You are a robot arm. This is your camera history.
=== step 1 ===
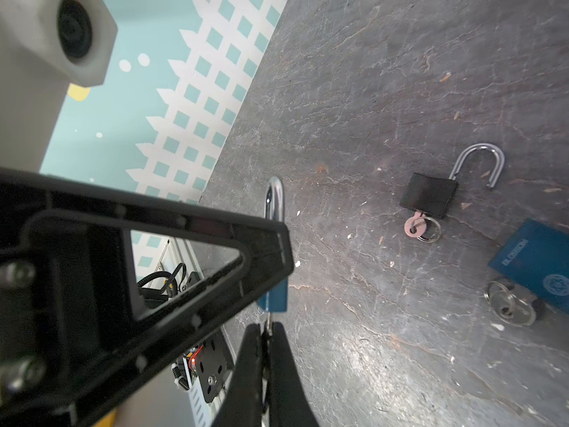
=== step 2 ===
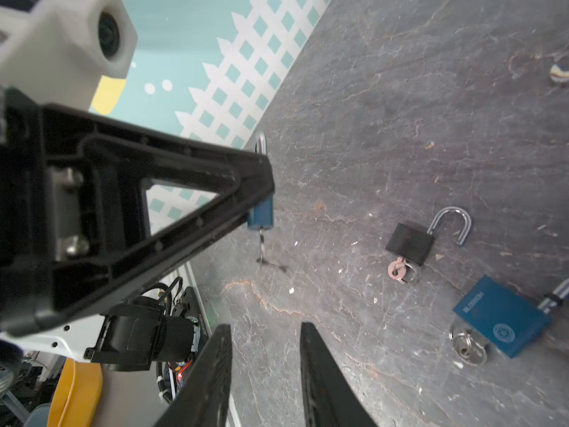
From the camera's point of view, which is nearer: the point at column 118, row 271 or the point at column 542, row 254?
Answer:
The closer one is the point at column 118, row 271.
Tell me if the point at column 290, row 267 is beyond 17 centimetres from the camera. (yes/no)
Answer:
yes
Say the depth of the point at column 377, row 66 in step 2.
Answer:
I'd estimate 35.9 centimetres.
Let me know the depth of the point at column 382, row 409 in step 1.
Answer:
19.4 centimetres from the camera.
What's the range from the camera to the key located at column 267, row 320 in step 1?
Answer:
9.4 centimetres.
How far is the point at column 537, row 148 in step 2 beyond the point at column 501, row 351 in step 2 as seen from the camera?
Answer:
by 3.5 centimetres
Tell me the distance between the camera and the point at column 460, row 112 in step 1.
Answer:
It's roughly 20.5 centimetres from the lens.
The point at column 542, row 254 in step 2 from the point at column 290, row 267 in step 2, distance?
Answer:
It comes to 23.2 centimetres.
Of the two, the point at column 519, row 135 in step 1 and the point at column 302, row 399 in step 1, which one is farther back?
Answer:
The point at column 519, row 135 in step 1, I'd say.
